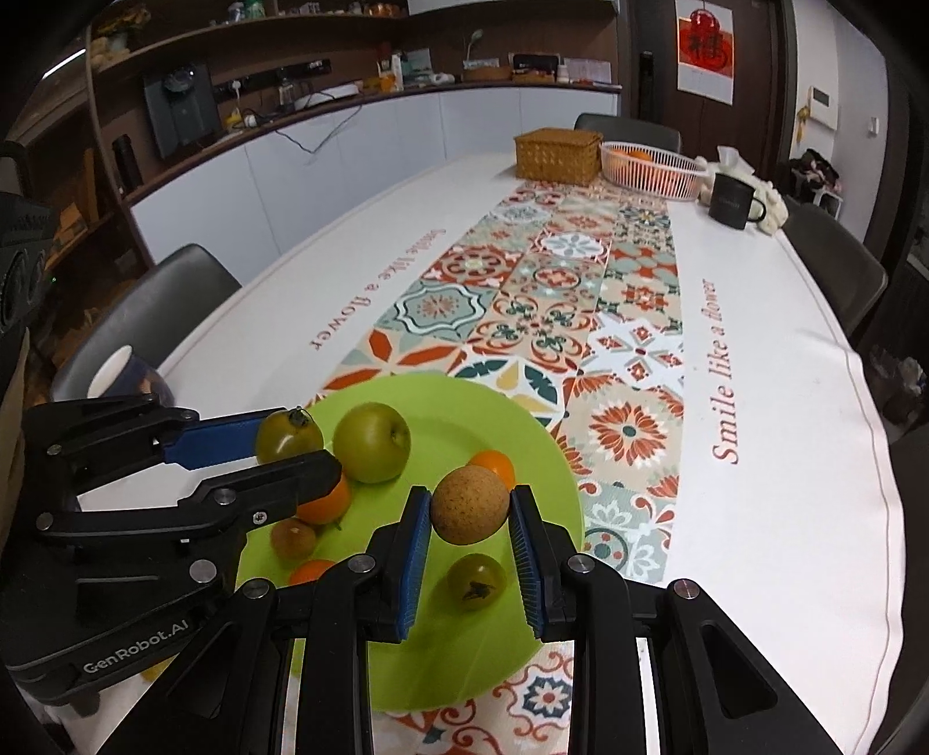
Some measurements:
### For a two-finger grasp, how wide is the green apple seen at (x=372, y=436) in cm? Answer in JSON.
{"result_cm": 4.7}

### When you look at this picture and think about how far things are from the camera, which would you say is nearer, the orange fruit seen at (x=498, y=460) or the green plate? Answer in JSON.
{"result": "green plate"}

### What distance separates the green plate seen at (x=456, y=654) from the green apple seen at (x=372, y=436) in cm? Answer in JSON.
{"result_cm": 12.6}

